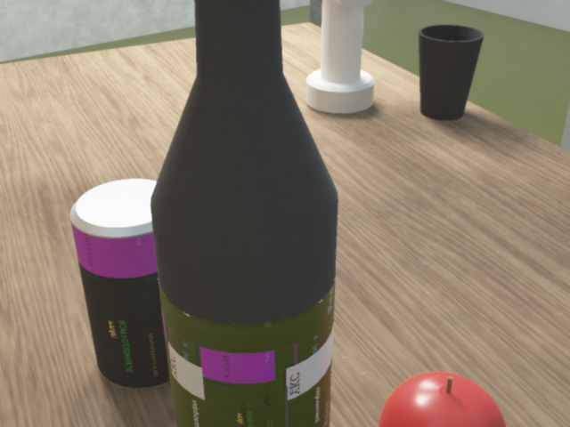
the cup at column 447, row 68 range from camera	79.1 centimetres.
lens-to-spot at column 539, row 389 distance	44.4 centimetres.
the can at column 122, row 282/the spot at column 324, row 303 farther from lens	The can at column 122, row 282.
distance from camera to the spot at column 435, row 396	35.4 centimetres.
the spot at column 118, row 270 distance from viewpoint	39.4 centimetres.
